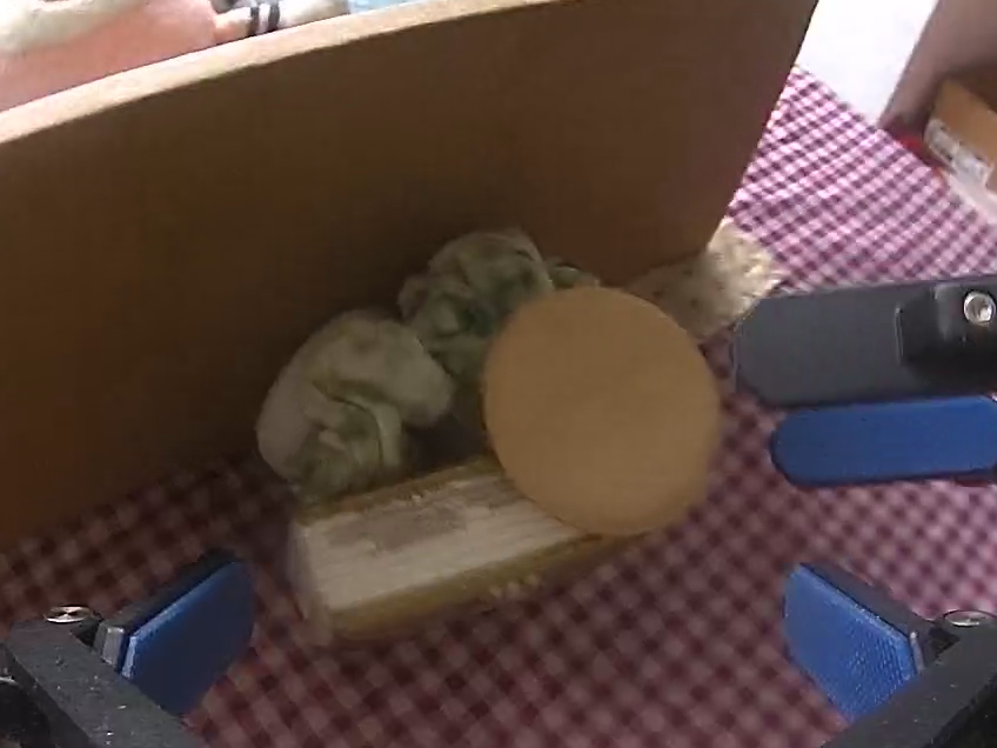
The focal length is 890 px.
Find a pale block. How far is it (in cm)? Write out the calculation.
Position in the image: (448, 549)
Endpoints: (429, 476), (471, 602)
Apparent span = sqrt((471 - 429)**2 + (602 - 476)**2) = 133 px
Actual span ~ 2.4 cm
Distance = focal length * actual span / apparent span = 890 * 2.4 / 133 = 16.1 cm
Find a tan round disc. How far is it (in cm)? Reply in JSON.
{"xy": [601, 414], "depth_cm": 16.3}
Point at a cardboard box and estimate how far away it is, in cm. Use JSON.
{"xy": [107, 291], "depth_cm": 14.8}
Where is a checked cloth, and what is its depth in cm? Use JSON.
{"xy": [636, 714], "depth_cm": 18.8}
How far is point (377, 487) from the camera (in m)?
0.158
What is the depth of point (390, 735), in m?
0.174
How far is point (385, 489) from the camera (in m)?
0.156
